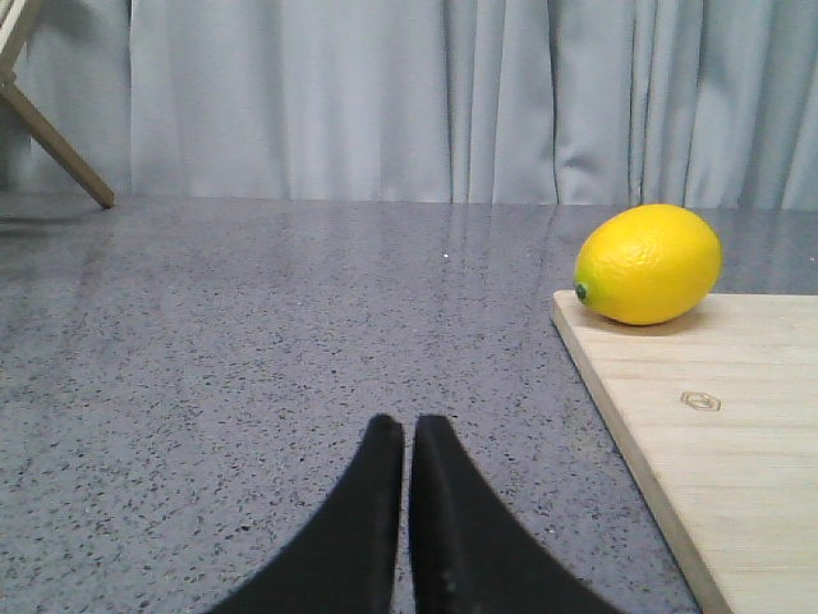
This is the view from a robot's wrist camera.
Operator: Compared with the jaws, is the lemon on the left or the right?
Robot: right
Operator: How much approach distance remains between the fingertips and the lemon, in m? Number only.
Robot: 0.219
